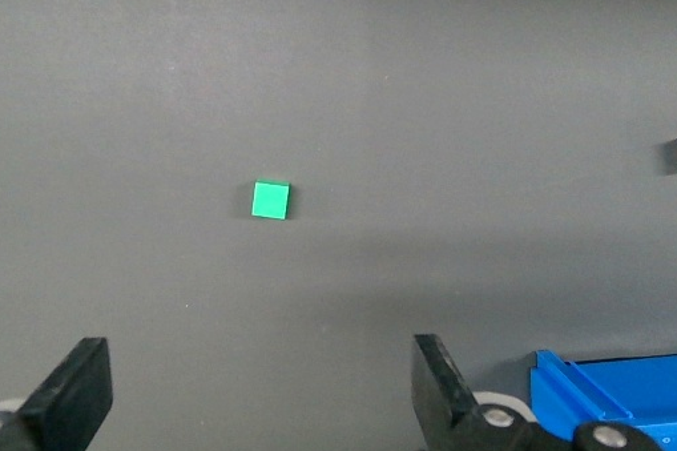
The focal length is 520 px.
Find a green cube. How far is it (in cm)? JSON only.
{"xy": [270, 200], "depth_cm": 56.1}
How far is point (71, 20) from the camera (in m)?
0.56
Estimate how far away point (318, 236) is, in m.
0.58
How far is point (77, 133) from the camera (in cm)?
56.9
